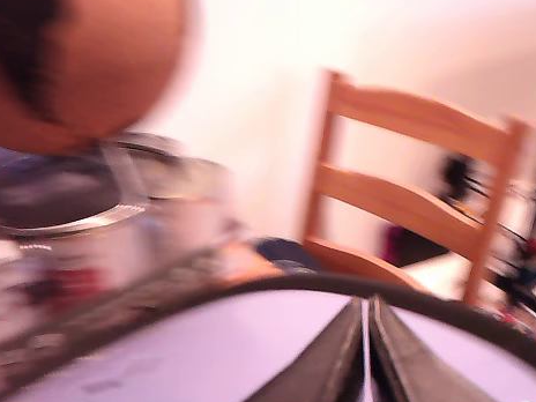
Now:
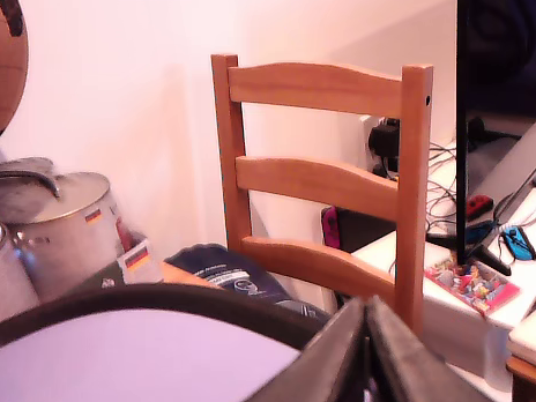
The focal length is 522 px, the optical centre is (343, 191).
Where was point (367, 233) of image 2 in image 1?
[420, 254]
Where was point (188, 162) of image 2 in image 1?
[278, 159]
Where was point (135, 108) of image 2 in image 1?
[245, 103]
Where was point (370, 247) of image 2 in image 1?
[419, 268]
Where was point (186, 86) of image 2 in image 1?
[291, 90]
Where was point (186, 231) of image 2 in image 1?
[262, 221]
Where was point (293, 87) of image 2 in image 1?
[392, 111]
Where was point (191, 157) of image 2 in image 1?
[281, 155]
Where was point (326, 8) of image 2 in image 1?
[428, 37]
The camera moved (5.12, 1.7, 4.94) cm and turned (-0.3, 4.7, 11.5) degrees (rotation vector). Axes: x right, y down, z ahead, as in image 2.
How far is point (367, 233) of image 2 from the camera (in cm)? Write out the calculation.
Match in image 1: (420, 254)
Lens distortion: small
Corrected for the turn = (420, 254) rotated by (0.3, -4.7, -11.5) degrees = (388, 238)
Disparity in x = 388 - 367 = 21 px
Pixels from centre = 388 - 343 = 45 px
Depth = (focal length * move right - pixels from centre * move ahead) / disparity = (522 * 5.12 - 45 * 4.94) / 21 = (2672.64 - 222.3) / 21 = 2450.34 / 21 = 116.7 cm
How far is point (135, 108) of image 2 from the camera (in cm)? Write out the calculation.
Match in image 1: (245, 103)
Lens distortion: small
Corrected for the turn = (245, 103) rotated by (0.3, -4.7, -11.5) degrees = (184, 124)
Disparity in x = 184 - 135 = 49 px
Pixels from centre = 184 - 343 = -159 px
Depth = (focal length * move right - pixels from centre * move ahead) / disparity = (522 * 5.12 - (-159) * 4.94) / 49 = (2672.64 - (-785.46)) / 49 = 3458.1 / 49 = 70.6 cm
